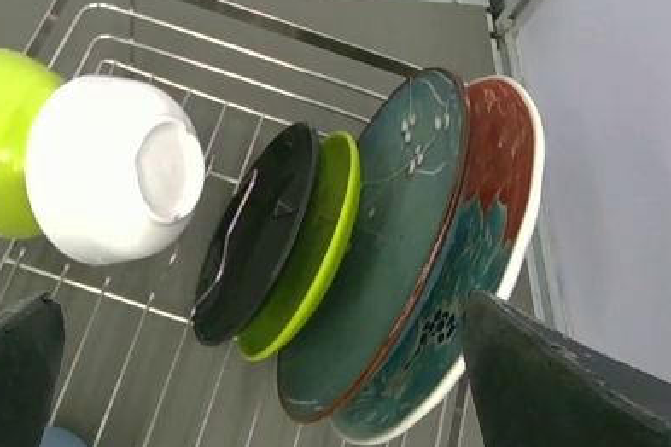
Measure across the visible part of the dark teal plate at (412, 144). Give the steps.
Real span ≈ 19.4 cm
Edge pixels: (317, 418), (447, 71)
Span in the image = √((447 − 317)² + (418 − 71)²) = 371 px
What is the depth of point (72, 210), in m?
0.340
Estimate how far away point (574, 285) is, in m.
0.549
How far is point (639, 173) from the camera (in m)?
0.479
